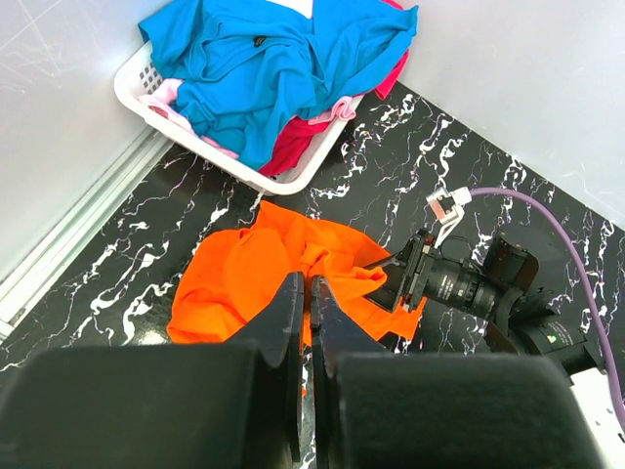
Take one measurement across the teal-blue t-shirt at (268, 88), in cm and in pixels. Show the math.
Actual span ≈ 31.3 cm
Endpoints: (159, 88), (389, 88)
Span in the image = 389 - 159 = 230 px
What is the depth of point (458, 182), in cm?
66.0
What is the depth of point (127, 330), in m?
0.459
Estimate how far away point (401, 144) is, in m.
0.655
